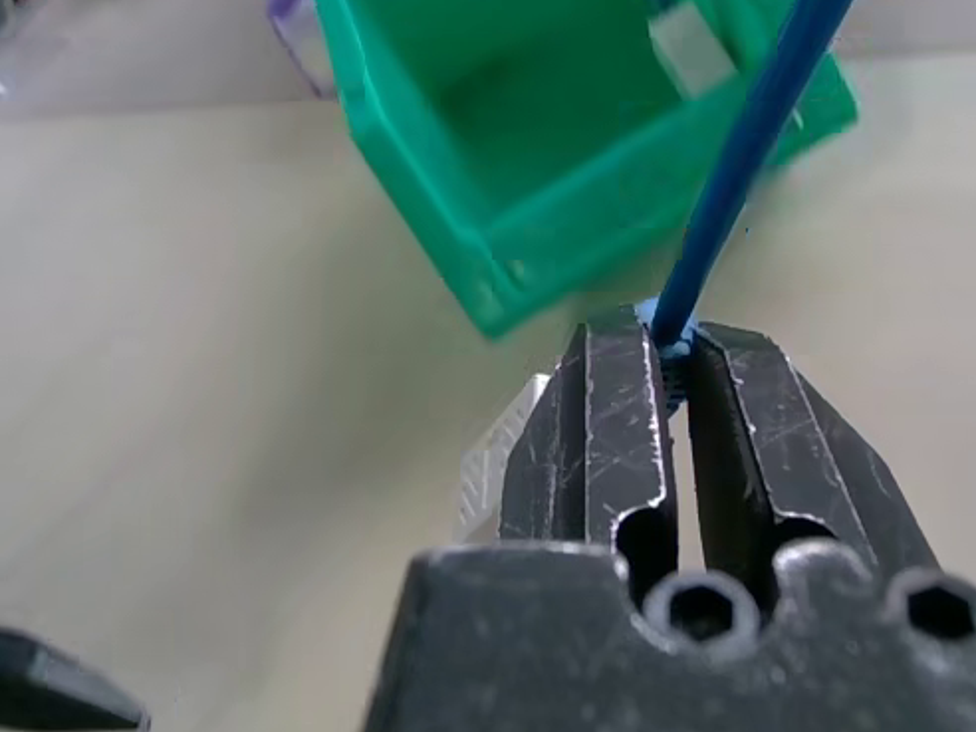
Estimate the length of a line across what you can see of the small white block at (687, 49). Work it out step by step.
Actual size ≈ 1.8 cm
Edge pixels: (663, 66), (712, 33)
Size in pixels = √((712 − 663)² + (66 − 33)²) = 59 px
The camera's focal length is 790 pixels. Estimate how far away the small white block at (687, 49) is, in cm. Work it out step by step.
Depth = focal length × actual size / size in pixels = 790 × 1.8 / 59 = 24.1 cm
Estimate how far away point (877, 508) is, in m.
0.064
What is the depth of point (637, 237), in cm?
21.9
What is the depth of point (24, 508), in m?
0.307
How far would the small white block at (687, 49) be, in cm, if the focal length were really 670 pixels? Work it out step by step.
Depth = focal length × actual size / size in pixels = 670 × 1.8 / 59 = 20.4 cm
